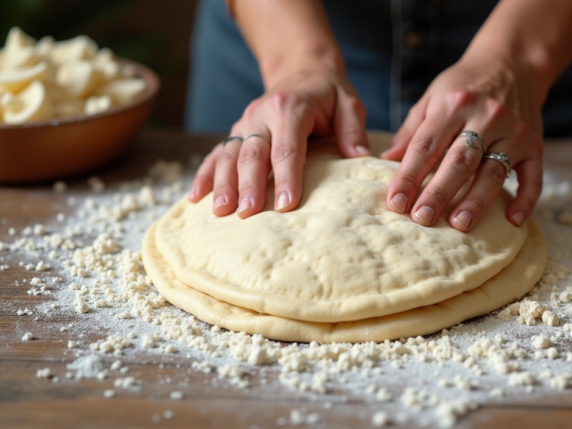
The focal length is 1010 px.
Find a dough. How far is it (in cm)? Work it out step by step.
Pixel: (341, 260)
Opposite edges: (146, 260), (545, 260)
Apparent size = 545 - 146 = 399 px
Real size: about 29.3 cm
Distance = focal length * real size / apparent size = 1010 * 29.3 / 399 = 74.2 cm
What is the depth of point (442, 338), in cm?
70.6
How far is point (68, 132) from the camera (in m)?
0.92
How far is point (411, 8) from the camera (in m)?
1.01
